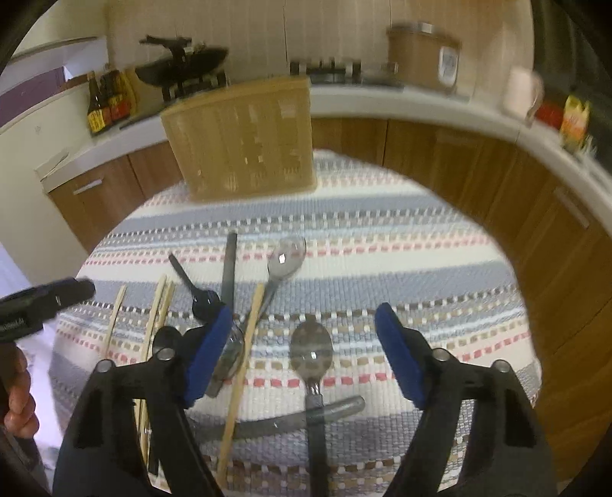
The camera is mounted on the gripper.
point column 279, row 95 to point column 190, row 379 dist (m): 0.25
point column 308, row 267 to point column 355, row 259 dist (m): 0.05
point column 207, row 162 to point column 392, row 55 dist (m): 0.76
